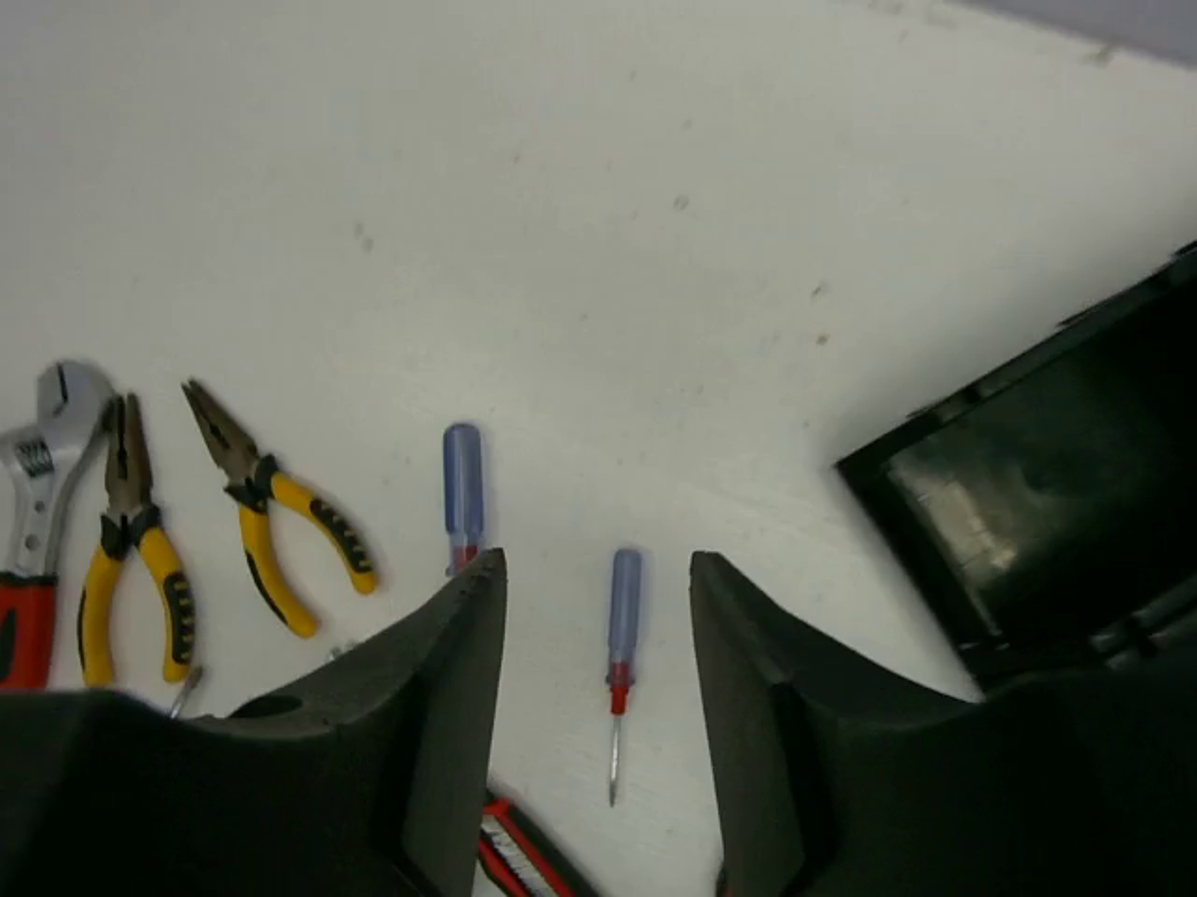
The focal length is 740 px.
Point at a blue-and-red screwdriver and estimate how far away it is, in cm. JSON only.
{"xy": [629, 565], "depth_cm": 37.9}
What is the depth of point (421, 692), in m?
0.081
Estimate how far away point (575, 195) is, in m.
0.409
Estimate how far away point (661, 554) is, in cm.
38.6
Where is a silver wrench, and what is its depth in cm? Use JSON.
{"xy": [43, 453], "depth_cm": 40.8}
